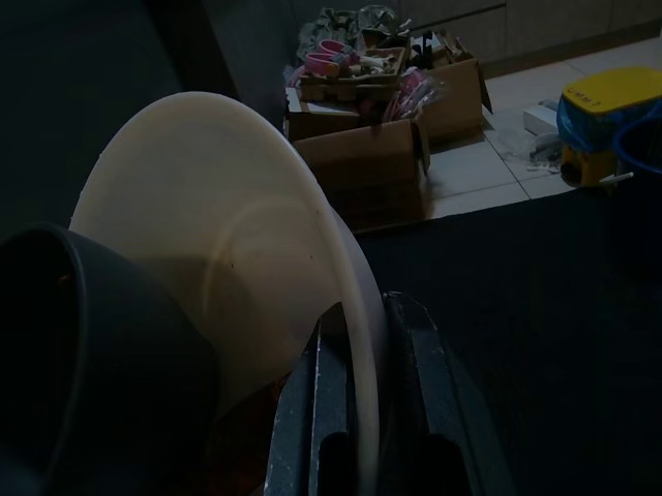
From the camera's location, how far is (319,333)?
0.081 meters

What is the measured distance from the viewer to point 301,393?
7.1 cm

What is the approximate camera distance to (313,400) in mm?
68

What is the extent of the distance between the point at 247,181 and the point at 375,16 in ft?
5.517

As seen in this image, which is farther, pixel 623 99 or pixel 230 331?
pixel 623 99

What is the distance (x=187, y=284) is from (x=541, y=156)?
141.8cm

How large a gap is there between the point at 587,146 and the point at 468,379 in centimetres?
124.8

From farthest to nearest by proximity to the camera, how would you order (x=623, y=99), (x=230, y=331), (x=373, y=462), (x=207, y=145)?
(x=623, y=99), (x=230, y=331), (x=207, y=145), (x=373, y=462)

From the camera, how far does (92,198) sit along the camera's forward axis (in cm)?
12.6

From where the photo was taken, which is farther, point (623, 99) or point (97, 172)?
point (623, 99)

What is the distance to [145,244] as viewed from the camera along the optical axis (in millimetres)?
144

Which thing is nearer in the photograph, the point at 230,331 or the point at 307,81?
the point at 230,331

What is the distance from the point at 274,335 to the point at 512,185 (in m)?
1.295

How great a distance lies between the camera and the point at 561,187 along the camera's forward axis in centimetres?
121.4

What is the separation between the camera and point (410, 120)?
42.97 inches

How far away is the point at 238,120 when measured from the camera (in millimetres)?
90

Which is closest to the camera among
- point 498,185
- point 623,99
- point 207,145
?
point 207,145

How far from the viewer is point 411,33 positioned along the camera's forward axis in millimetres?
1452

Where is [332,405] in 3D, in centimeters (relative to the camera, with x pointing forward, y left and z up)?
(6.7, 0.0, -2.6)

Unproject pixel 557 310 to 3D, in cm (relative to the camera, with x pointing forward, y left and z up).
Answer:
(91.5, -49.2, -14.2)

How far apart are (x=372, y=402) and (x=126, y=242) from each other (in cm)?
10.6

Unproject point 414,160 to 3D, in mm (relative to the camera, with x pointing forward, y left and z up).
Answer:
(1126, -222, 227)

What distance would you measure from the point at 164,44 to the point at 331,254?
3.145 ft
